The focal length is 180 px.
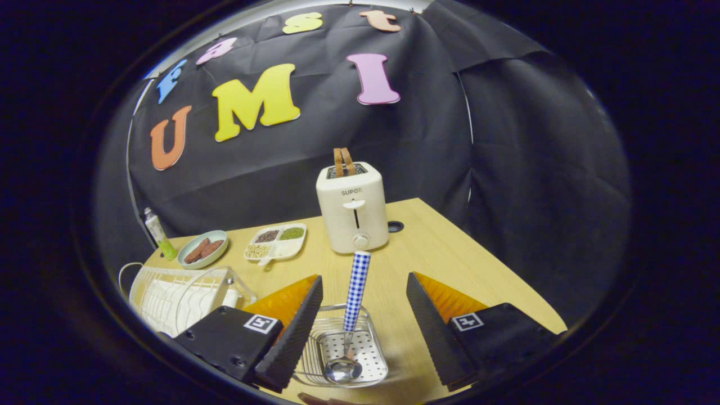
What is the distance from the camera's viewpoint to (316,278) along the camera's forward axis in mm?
137

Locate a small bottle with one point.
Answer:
(157, 233)

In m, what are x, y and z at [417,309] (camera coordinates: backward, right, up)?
(-0.109, 0.038, -0.087)

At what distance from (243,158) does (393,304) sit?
0.675 metres

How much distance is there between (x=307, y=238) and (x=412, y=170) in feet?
1.567

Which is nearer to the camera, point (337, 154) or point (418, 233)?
point (337, 154)

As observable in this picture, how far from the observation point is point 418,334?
0.588ft

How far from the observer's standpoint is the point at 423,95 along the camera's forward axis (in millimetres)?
569

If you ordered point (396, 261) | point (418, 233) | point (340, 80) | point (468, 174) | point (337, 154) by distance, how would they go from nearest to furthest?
point (396, 261) < point (337, 154) < point (418, 233) < point (340, 80) < point (468, 174)

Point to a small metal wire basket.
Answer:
[368, 354]

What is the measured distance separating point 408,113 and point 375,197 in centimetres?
50.1

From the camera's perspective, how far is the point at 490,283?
0.234m

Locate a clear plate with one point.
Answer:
(206, 298)

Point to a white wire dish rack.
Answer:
(163, 298)

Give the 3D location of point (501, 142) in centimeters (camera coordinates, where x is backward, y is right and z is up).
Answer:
(-48.3, 50.4, 27.5)

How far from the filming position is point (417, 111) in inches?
23.40

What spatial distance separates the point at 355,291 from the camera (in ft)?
0.396

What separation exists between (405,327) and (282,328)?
20.5cm

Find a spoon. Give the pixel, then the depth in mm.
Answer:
(356, 292), 121 mm

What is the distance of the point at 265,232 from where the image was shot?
0.476 meters

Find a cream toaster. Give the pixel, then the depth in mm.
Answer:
(352, 211), 317 mm

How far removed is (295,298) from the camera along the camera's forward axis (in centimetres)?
10.0

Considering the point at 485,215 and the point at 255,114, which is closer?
the point at 255,114
